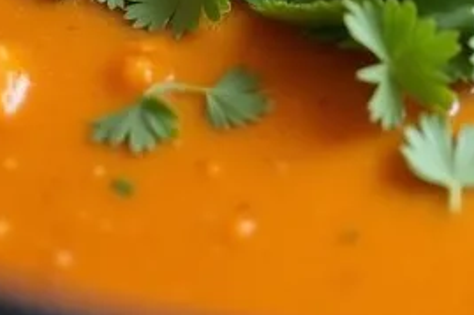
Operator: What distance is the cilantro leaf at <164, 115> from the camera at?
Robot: About 383 mm from the camera.
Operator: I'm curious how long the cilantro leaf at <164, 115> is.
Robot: It's 21 mm long.
